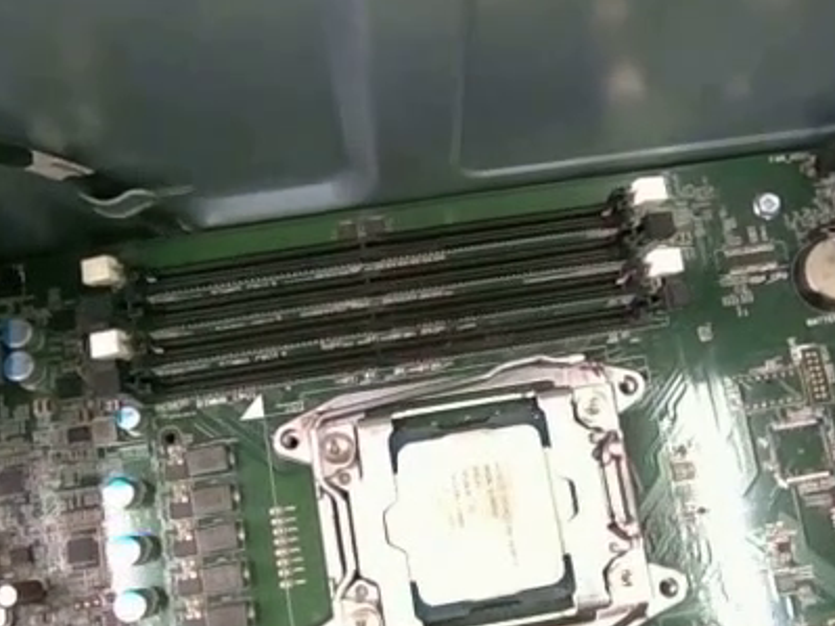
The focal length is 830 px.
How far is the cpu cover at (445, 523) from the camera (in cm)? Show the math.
Physical span ≈ 8.3 cm
Opposite edges: (324, 546), (633, 490)
Span in the image = √((633 - 324)² + (546 - 490)²) = 314 px
Distance = focal length · physical span / span in the image = 830 · 8.3 / 314 = 21.9 cm
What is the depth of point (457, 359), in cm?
23.1
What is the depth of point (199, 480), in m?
0.221
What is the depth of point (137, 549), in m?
0.210
